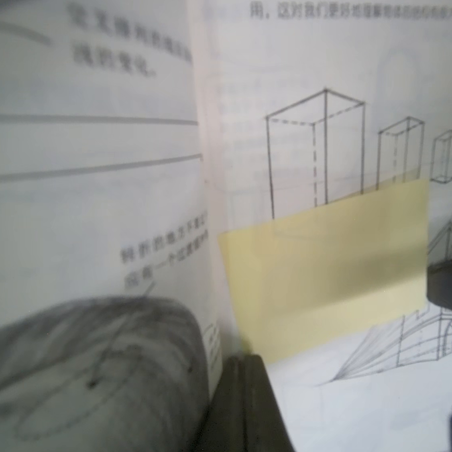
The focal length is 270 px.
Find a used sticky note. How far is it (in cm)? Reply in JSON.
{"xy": [322, 267], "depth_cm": 9.8}
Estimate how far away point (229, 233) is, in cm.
8.6
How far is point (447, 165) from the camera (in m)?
0.10
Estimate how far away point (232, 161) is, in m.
0.08
